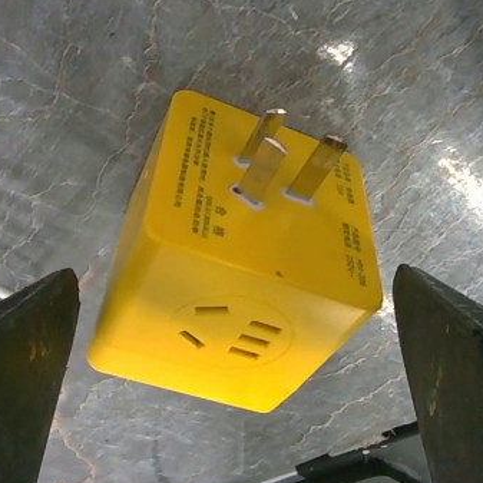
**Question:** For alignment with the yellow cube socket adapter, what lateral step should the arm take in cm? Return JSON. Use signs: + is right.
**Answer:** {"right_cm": 0.2}

